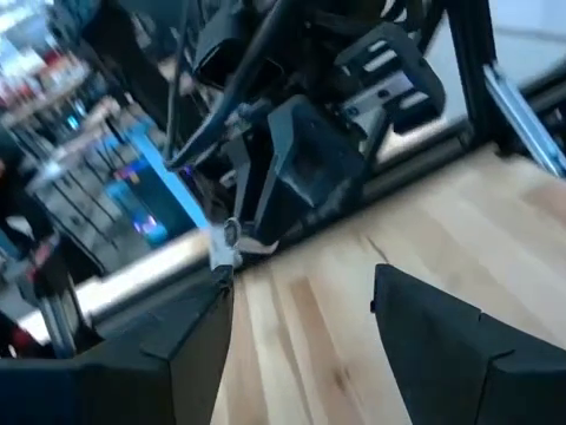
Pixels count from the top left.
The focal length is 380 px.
How far off is pixel (370, 278) from whoever took this picture (cm)?

~45.7 cm

Compare pixel (348, 214) with pixel (117, 371): which one is closer to the camera?

pixel (117, 371)

What distance separates pixel (289, 97) from the camera (cm)?

~22.4 cm

What's the camera's distance to pixel (50, 294) (cm)?

~29.8 cm

